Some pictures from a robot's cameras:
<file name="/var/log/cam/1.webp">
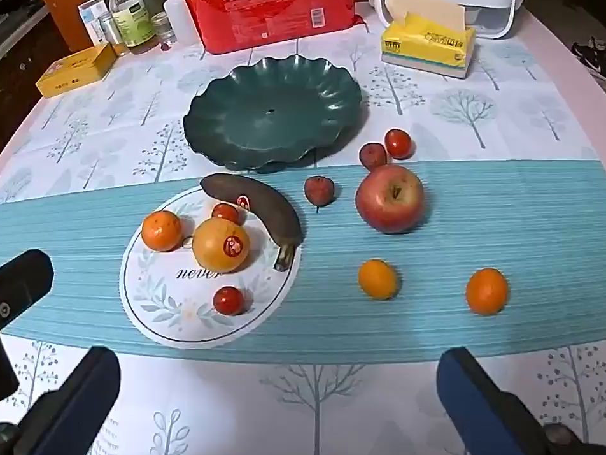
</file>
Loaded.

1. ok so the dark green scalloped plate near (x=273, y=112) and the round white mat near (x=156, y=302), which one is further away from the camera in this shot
the dark green scalloped plate
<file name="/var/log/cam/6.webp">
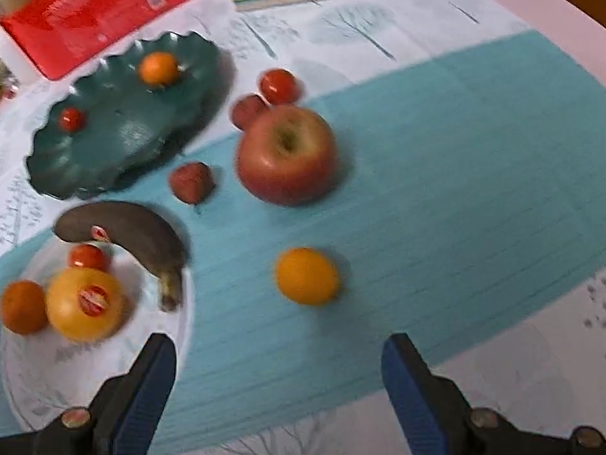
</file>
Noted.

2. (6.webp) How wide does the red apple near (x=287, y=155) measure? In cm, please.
6.2 cm
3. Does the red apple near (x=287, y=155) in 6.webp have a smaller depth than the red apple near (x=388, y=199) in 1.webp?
yes
